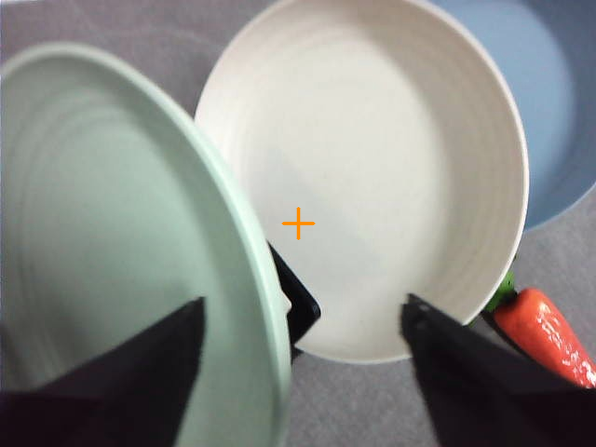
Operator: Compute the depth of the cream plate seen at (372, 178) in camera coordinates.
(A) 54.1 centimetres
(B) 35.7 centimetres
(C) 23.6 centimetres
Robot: (C)
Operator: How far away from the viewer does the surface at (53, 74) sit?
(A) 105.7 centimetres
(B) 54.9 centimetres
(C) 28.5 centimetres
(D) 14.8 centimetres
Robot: (D)
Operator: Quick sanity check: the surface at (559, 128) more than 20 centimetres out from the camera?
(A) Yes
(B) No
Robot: (A)
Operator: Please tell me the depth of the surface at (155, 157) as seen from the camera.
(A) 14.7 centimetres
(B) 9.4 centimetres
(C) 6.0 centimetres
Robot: (A)
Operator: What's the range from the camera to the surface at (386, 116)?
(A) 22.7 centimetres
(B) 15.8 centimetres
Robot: (A)
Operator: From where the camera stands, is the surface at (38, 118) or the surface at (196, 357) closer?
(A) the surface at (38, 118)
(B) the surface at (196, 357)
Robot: (B)
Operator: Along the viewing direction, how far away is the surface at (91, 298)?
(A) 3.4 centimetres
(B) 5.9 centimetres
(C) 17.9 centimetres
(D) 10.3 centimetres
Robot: (C)
